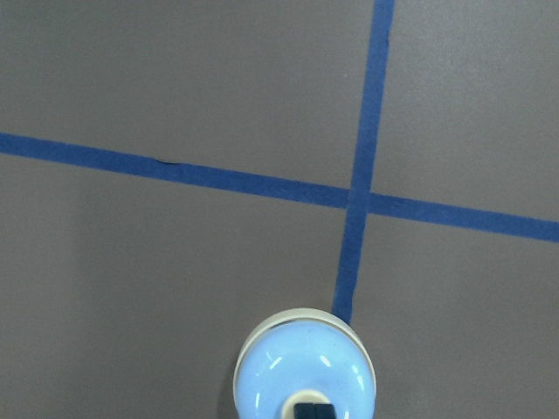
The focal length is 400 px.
estimated depth of the cream button located at <289, 406>	155 mm
the spot at pixel <250, 52> distance from viewpoint	198 mm
the spot at pixel <179, 241> camera distance	196 mm
estimated 3D distance, the spot at pixel <152, 313> to the cream button located at <289, 406>	81 mm
distance camera to the spot at pixel <132, 141>	198 mm
